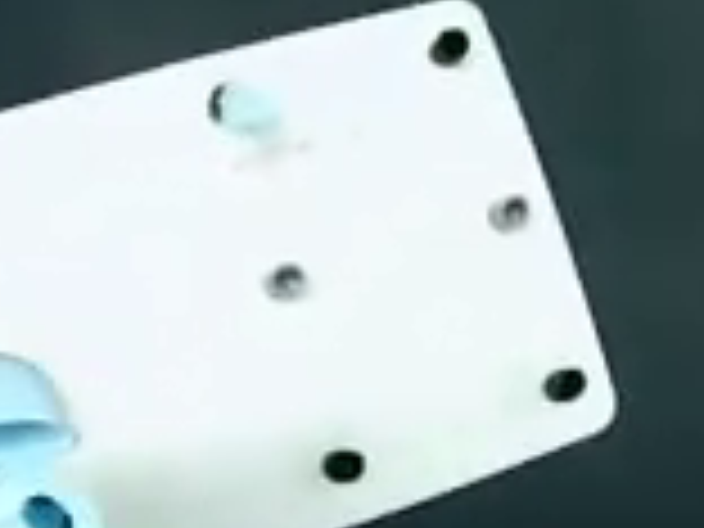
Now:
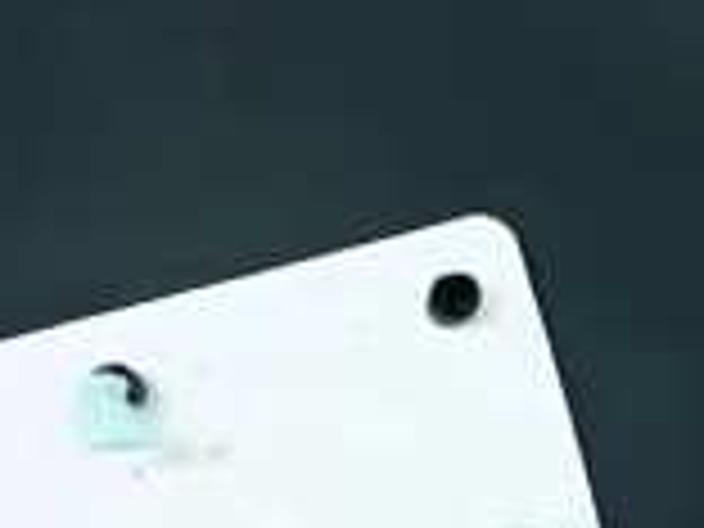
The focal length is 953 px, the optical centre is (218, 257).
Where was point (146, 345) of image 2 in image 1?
[243, 75]
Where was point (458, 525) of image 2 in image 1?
[467, 195]
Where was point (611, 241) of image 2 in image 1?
[543, 21]
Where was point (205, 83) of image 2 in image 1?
out of view
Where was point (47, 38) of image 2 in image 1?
out of view
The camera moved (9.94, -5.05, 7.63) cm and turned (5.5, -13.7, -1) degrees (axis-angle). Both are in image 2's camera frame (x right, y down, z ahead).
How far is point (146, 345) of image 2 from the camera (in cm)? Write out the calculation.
In image 1: (243, 75)
Lens distortion: small
With the camera's turn undone = (243, 75) rotated by (-5.5, 13.7, 1) degrees = (478, 167)
Shift in x = 478 - 146 = 332 px
Pixels from centre = 478 - 218 = 260 px
Depth = (focal length · move right - pixels from centre · move ahead) / shift = (953 · 9.94 - 260 · 7.63) / 332 = (9472.82 - 1983.8) / 332 = 7489.02 / 332 = 22.6 cm
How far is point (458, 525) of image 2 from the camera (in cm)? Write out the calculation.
In image 1: (467, 195)
Lens distortion: too large to triangulate
Estimated depth ≈ 20.5 cm
